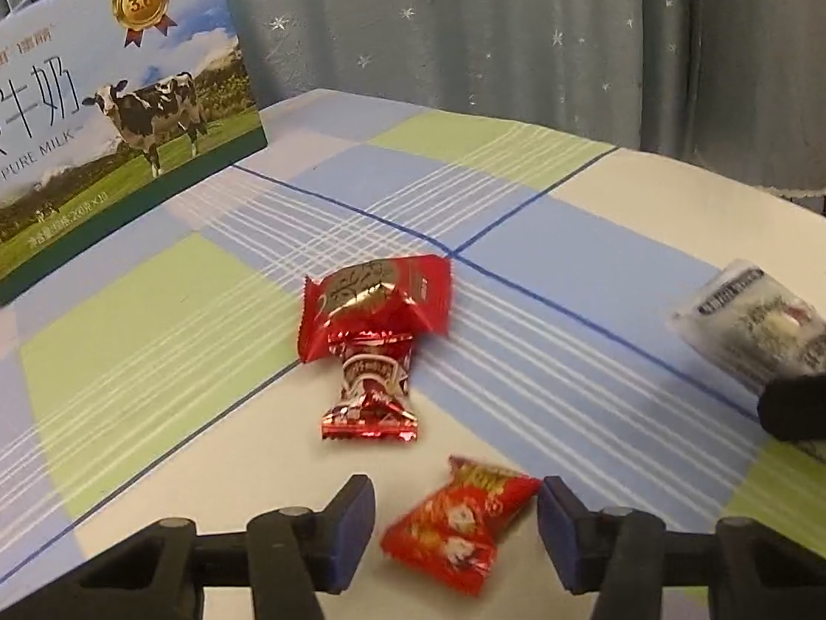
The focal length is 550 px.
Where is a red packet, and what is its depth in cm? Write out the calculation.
Position in the image: (380, 297)
Edge pixels: (301, 319), (451, 287)
Size in the image = √((451 - 301)² + (319 - 287)²) = 153 px
Physical size ≈ 6.5 cm
Depth = focal length · physical size / size in the image = 550 · 6.5 / 153 = 23.4 cm
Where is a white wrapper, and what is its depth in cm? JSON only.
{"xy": [749, 324], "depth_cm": 15.1}
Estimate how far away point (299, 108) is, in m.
0.52
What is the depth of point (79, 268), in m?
0.34
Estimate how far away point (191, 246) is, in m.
0.32
